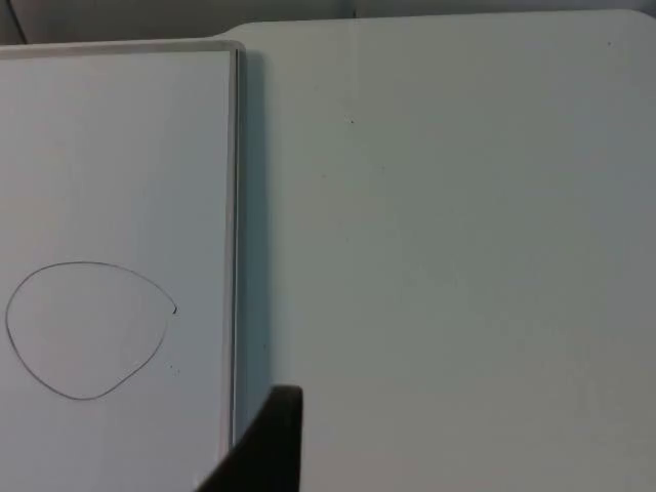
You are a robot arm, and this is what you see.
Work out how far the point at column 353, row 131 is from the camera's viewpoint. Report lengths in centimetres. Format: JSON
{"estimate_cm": 58.6}
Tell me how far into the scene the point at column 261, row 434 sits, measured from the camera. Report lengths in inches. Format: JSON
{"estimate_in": 3.7}
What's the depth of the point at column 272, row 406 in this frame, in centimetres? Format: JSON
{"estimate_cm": 10.4}
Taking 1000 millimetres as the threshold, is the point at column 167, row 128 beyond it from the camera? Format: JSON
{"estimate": false}
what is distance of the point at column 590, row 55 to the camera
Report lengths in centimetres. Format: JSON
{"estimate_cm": 65.8}
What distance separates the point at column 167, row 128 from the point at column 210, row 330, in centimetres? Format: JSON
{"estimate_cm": 23.3}
